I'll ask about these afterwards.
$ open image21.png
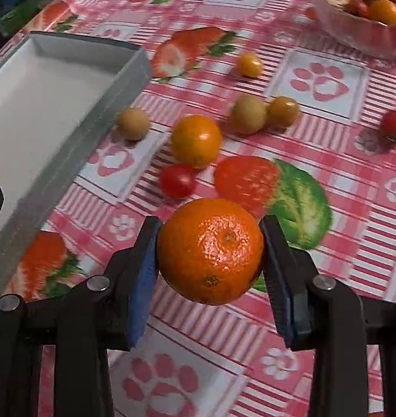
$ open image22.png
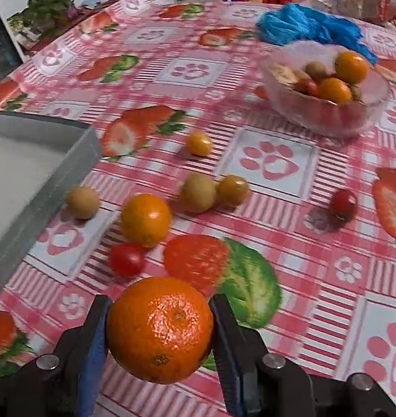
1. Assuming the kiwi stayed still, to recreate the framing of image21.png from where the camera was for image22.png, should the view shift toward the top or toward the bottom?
toward the bottom
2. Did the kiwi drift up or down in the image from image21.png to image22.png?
down
